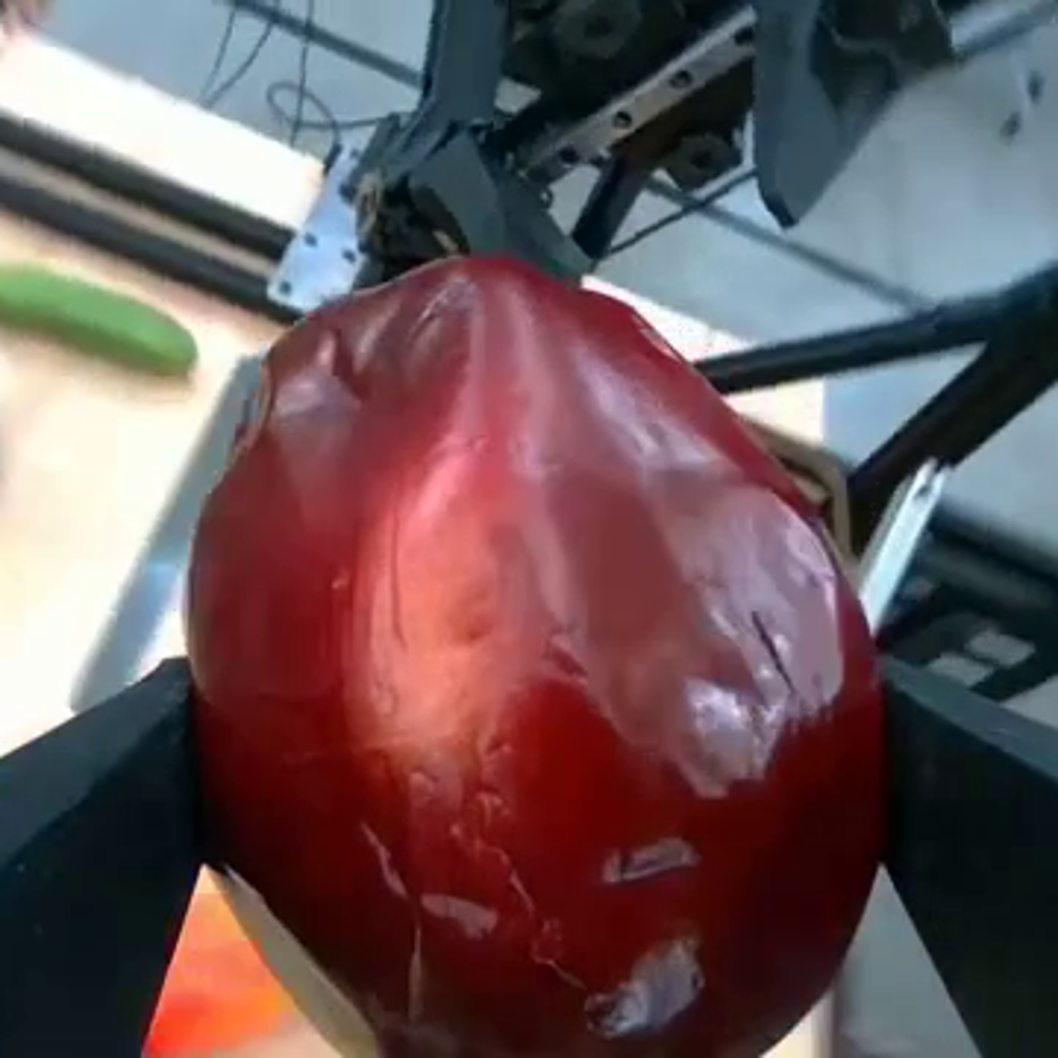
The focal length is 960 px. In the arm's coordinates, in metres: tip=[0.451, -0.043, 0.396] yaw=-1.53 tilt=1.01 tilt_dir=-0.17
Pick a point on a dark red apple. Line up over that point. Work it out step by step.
Dark red apple: at (536, 671)
Going straight down, the gripper lands at: (542, 703)
Offset right in the image ≈ -0.014 m
Offset up in the image ≈ -0.012 m, after correcting for the viewing angle (in raw pixels, the point is above the landing spot)
Image right, in the arm's axes = (cos(yaw), sin(yaw)) = (cos(-1.53), sin(-1.53)) = (0.041, -0.999)
Image up, in the arm's axes = (-sin(yaw), cos(yaw)) = (0.999, 0.041)
Move = offset right * image right + offset up * image up = -0.014 * (0.041, -0.999) + (-0.012) * (0.999, 0.041) = (-0.013, 0.013) m
New position = tip + move = (0.451, -0.043) + (-0.013, 0.013) = (0.438, -0.030) m
Distance to move = sqrt((-0.013)^2 + 0.013^2) = 0.018 m
Lined up already (within 0.02 m)? 0.018 < 0.02, so yes
